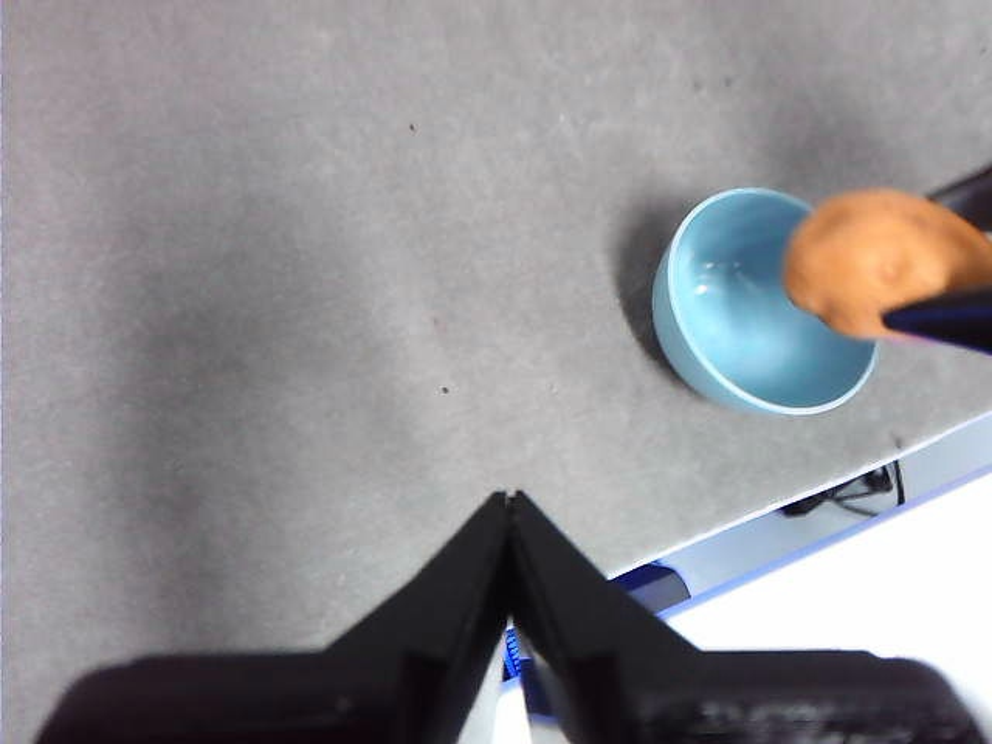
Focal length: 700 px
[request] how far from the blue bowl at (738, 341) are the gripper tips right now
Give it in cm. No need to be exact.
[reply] ~31 centimetres
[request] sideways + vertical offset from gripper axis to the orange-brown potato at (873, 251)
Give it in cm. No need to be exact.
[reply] 13 centimetres to the right, then 2 centimetres up
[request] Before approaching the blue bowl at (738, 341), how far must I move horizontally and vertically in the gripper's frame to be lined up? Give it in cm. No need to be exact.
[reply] 13 centimetres to the right, then 5 centimetres down
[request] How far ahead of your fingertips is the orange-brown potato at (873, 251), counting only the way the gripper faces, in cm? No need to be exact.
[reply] ~15 centimetres
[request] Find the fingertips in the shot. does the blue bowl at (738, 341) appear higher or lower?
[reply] higher
